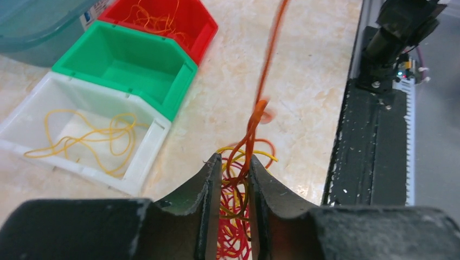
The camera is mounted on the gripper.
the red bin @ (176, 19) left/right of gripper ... left
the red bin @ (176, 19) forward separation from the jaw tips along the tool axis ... 0.393 m
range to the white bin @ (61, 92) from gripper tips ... 0.334 m
